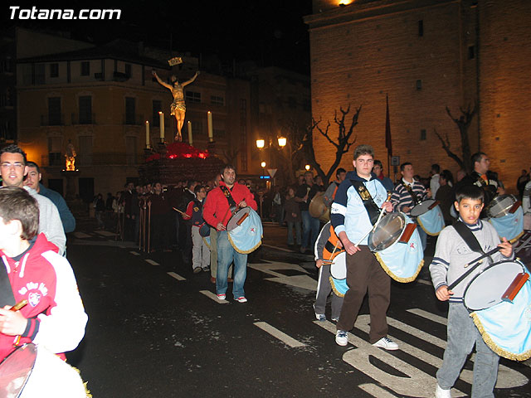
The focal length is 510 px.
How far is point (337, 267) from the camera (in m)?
5.969
